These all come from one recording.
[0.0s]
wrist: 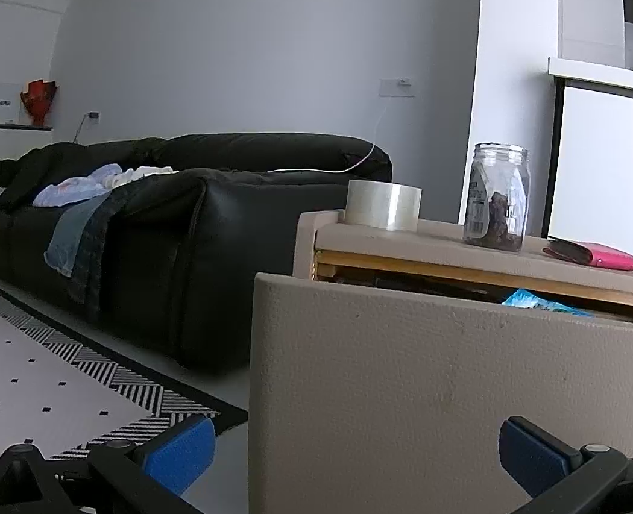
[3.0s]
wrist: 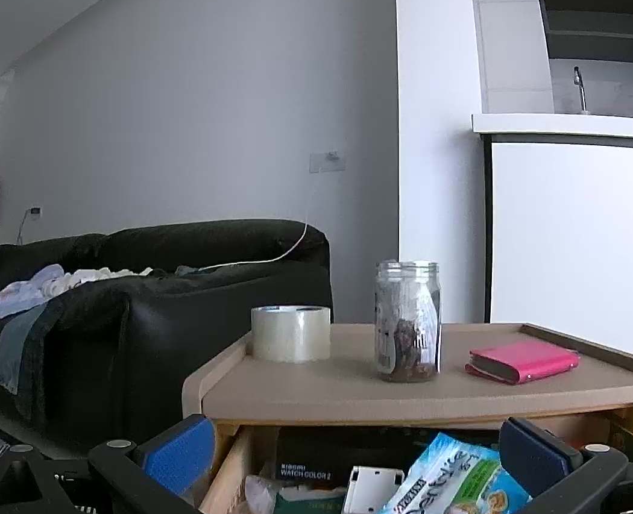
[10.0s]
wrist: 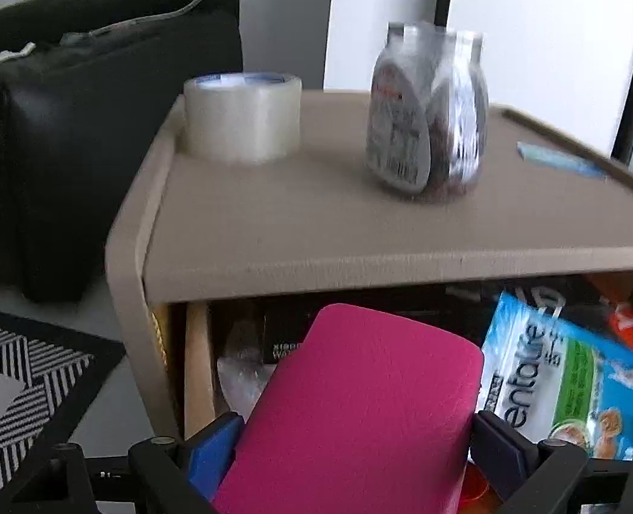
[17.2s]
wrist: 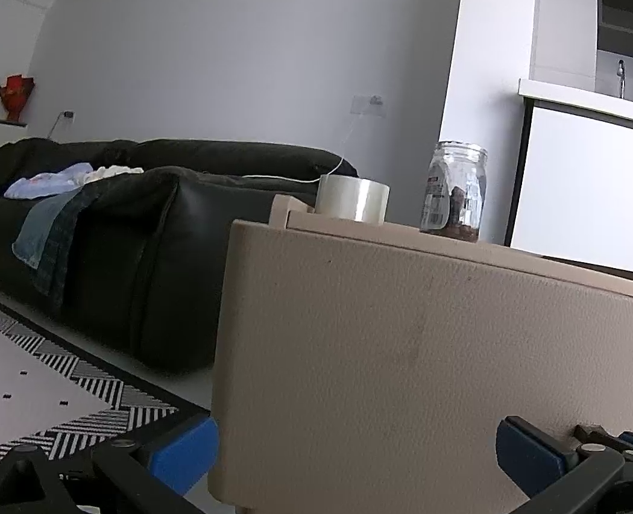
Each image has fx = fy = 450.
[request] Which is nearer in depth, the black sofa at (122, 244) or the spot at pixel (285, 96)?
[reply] the black sofa at (122, 244)
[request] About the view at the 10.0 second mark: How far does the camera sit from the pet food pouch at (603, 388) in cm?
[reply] 18.3 cm
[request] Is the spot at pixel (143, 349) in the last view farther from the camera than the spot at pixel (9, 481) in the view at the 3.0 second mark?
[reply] yep
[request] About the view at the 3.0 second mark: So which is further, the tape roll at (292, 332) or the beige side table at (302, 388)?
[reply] the tape roll
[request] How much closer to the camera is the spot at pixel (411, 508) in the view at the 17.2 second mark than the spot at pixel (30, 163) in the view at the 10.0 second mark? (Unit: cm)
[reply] 43.2 cm
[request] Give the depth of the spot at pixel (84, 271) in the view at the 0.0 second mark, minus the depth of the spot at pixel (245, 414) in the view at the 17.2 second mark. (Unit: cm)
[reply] 98.2 cm
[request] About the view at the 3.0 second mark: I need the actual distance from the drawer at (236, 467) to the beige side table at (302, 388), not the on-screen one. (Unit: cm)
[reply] 8.9 cm
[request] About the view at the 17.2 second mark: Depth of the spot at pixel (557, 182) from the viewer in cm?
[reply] 109.6 cm
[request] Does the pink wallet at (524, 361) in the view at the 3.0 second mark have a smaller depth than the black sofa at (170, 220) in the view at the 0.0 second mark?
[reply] yep
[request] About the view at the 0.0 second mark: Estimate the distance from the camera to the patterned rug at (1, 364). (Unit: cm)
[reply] 97.2 cm
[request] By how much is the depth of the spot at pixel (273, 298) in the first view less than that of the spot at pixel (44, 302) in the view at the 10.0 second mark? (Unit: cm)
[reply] 63.2 cm
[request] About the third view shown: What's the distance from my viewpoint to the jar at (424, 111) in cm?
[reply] 24.2 cm
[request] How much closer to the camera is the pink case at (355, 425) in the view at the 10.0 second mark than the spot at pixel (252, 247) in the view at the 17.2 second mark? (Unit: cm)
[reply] 9.2 cm
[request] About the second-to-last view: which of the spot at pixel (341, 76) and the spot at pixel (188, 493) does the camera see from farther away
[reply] the spot at pixel (341, 76)
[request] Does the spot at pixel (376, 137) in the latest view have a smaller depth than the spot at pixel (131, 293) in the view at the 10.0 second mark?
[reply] nope
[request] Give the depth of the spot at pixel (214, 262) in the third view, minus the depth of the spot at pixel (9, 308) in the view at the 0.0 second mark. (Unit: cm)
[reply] -125.1 cm
